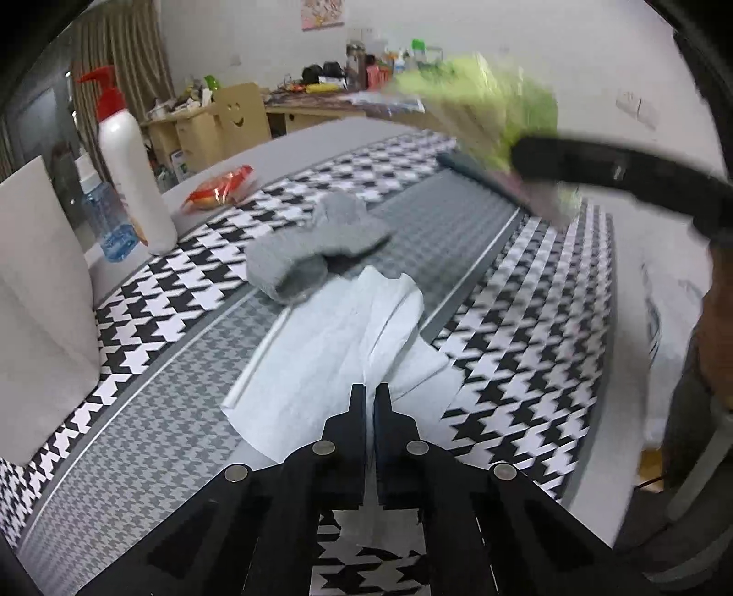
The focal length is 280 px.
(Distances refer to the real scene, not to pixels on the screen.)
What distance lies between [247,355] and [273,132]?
1.05 metres

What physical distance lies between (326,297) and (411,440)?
0.367 ft

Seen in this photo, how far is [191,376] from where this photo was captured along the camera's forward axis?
0.468 ft

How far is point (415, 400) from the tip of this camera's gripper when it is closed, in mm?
26

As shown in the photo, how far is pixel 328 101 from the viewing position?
0.65m

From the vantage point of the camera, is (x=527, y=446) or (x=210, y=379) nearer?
(x=527, y=446)

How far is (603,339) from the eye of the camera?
16.3cm

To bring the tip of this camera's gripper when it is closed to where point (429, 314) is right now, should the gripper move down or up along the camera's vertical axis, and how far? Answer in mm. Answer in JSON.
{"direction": "up", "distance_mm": 38}

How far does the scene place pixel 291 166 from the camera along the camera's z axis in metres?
0.31

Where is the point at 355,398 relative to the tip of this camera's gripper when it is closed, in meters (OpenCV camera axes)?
(-0.005, -0.004, -0.022)

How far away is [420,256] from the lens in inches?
8.17

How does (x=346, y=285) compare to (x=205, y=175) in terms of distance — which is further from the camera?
(x=205, y=175)

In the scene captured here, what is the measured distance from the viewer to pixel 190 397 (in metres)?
0.14

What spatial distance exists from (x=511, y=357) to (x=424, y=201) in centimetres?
17.7

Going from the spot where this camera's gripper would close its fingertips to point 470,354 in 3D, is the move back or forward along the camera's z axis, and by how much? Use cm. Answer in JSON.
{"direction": "forward", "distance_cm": 2.6}

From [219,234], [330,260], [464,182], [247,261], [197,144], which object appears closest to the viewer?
[247,261]

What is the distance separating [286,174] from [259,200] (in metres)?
0.07

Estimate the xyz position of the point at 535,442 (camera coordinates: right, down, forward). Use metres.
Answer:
(0.090, 0.067, 0.123)

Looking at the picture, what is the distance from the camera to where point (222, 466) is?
114 mm

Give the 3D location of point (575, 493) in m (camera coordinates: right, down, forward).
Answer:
(0.114, 0.096, 0.101)

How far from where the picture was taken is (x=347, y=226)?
0.686 ft

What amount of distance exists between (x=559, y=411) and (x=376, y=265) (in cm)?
15.7

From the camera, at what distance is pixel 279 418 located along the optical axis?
12.3 centimetres

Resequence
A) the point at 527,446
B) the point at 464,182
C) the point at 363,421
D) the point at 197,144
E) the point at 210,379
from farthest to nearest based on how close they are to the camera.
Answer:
1. the point at 197,144
2. the point at 464,182
3. the point at 210,379
4. the point at 527,446
5. the point at 363,421

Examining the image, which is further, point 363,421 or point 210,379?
point 210,379

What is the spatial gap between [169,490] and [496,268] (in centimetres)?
26.5

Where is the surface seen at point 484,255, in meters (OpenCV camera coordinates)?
(0.094, -0.052, 0.212)
